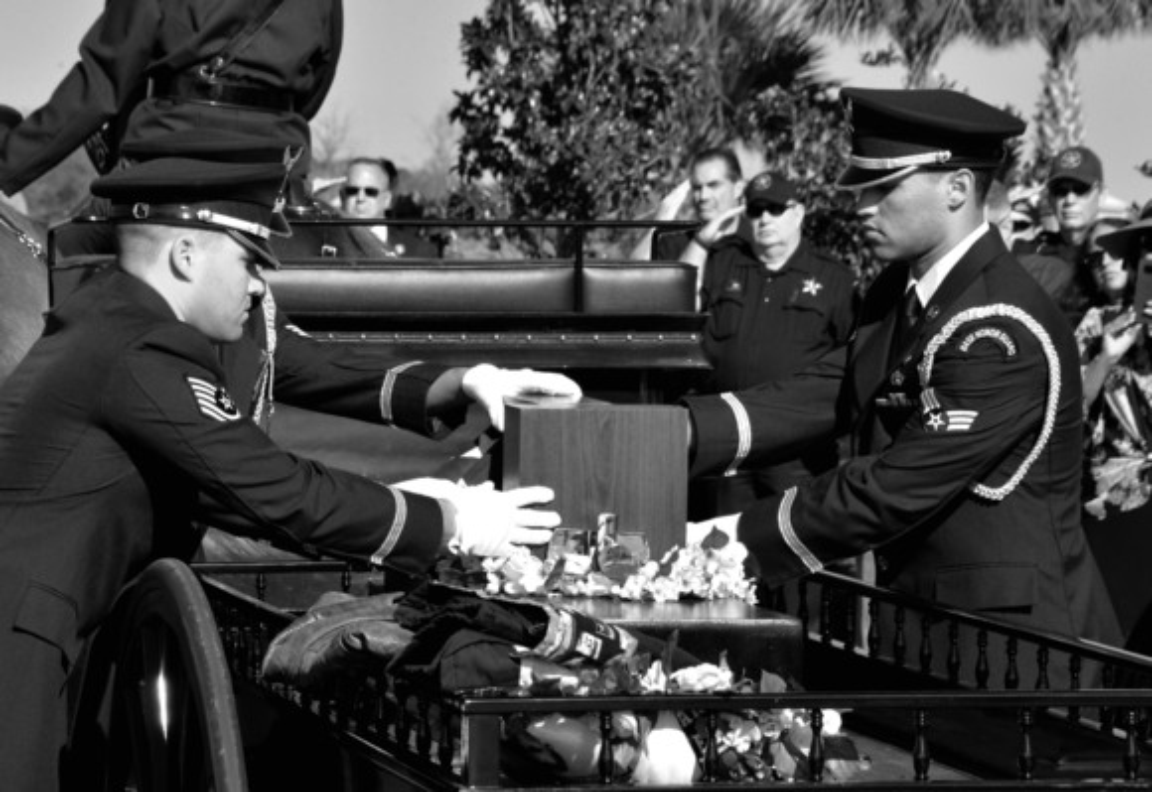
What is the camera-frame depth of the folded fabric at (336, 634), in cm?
602.4
